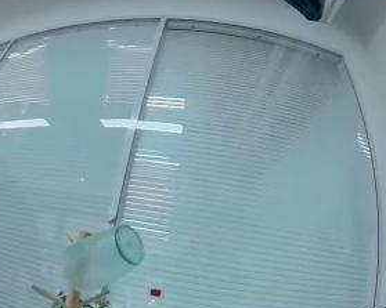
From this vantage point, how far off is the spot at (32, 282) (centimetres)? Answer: approximately 51.4 centimetres
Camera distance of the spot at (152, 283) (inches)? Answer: approximately 22.7 inches
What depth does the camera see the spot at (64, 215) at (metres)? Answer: approximately 0.650 metres
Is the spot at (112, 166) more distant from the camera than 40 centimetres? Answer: yep
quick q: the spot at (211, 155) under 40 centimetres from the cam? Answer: nope
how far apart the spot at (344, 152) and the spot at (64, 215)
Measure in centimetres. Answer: approximately 121.9 centimetres
